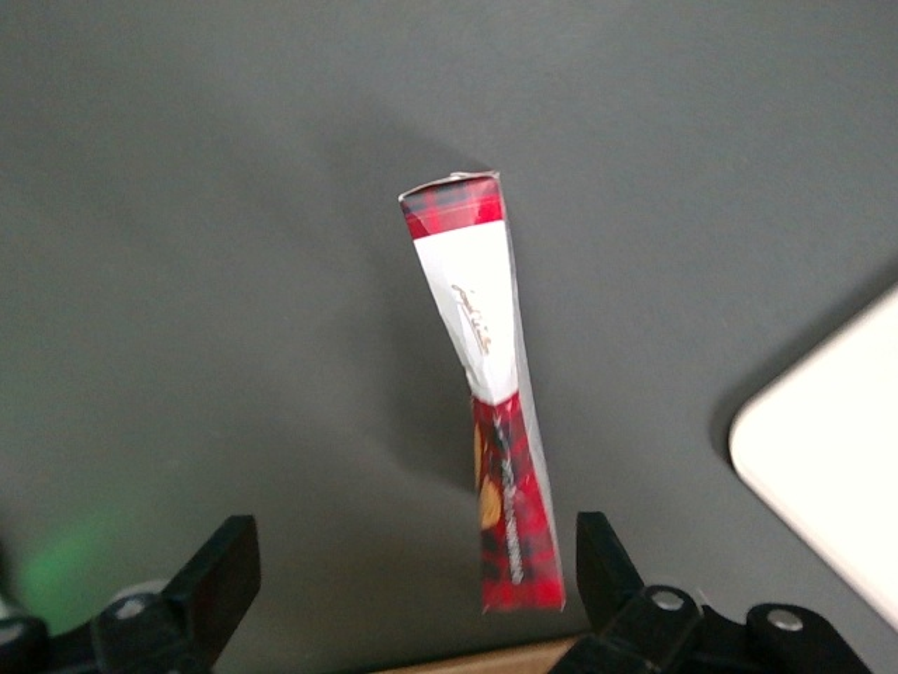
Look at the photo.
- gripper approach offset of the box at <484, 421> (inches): 3
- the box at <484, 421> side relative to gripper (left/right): right
